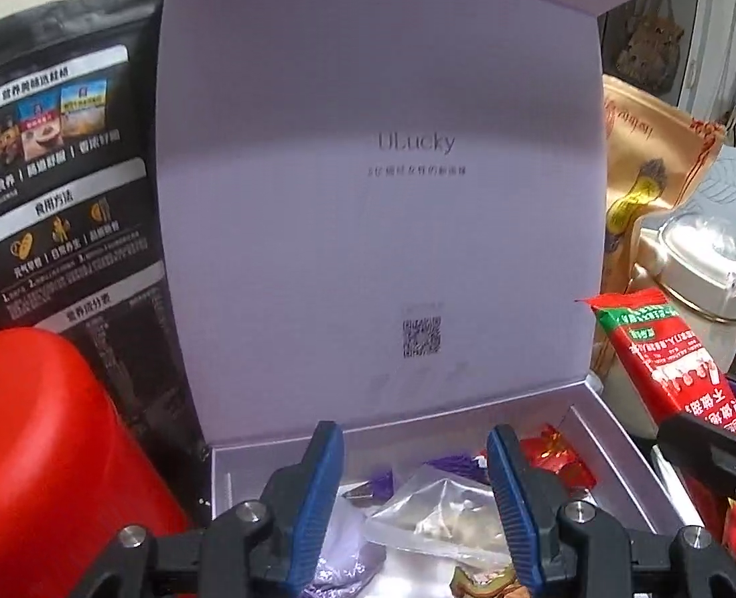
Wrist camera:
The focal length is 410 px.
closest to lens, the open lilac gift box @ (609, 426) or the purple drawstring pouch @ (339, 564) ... purple drawstring pouch
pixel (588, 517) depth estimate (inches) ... 2.5
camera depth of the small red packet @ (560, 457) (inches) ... 8.7
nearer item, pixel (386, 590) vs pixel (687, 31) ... pixel (386, 590)
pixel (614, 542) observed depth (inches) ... 2.2
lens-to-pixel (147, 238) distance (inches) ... 6.4
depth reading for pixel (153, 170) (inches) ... 6.0
